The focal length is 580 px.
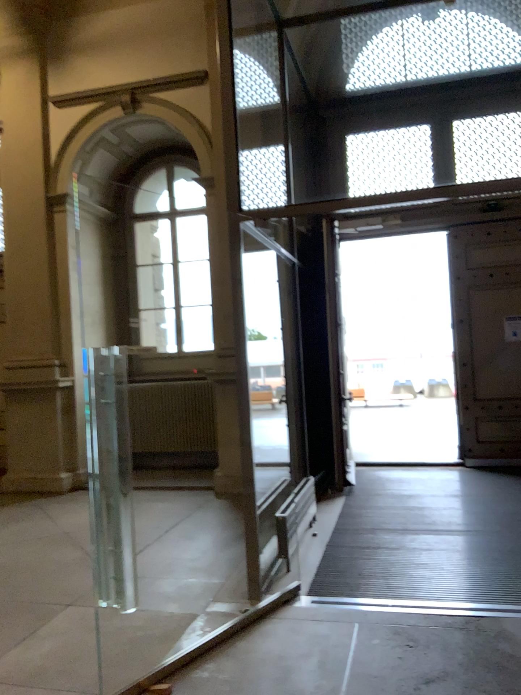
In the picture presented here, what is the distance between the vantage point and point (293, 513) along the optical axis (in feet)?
16.0

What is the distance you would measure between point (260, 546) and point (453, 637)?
66.8 inches

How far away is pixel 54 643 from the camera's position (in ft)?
10.0

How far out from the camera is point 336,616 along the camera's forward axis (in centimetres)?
318

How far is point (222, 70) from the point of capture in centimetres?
356

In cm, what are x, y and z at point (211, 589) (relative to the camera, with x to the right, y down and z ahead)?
(-31, 152, 363)

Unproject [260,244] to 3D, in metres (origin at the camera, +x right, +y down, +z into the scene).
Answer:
(-0.01, -0.64, 3.71)

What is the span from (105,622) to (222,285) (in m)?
2.04

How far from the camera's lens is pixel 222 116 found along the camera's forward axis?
3.56 m

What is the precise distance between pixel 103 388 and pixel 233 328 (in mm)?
1153

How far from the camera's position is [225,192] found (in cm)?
356

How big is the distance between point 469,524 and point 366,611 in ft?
5.78

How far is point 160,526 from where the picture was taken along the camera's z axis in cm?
492

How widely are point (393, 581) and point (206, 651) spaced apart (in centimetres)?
130

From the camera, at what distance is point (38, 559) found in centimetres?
431

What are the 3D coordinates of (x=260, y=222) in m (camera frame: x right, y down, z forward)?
(-0.01, -0.76, 3.61)

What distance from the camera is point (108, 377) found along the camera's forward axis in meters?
2.60
